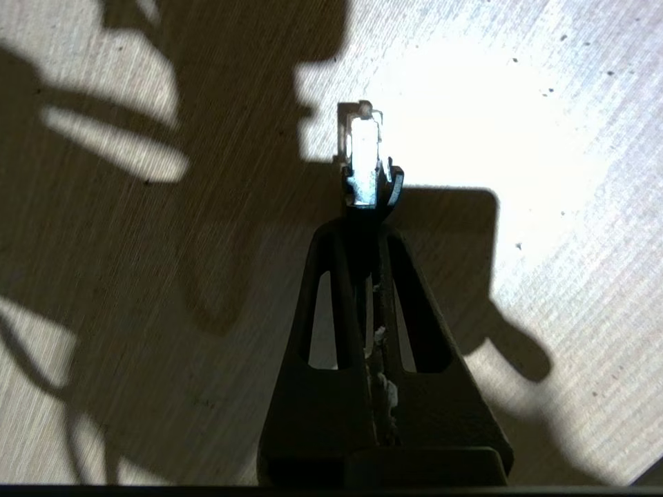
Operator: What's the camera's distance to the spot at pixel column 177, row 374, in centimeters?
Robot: 13.6
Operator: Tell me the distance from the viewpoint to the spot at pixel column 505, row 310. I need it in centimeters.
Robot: 12.4
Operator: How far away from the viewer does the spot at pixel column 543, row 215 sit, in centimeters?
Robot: 11.2
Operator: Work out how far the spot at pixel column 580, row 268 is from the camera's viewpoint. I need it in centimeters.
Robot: 11.9
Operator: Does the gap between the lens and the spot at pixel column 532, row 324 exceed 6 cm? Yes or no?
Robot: Yes
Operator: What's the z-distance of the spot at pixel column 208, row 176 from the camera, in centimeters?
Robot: 11.1
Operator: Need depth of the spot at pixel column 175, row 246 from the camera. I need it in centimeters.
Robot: 11.8
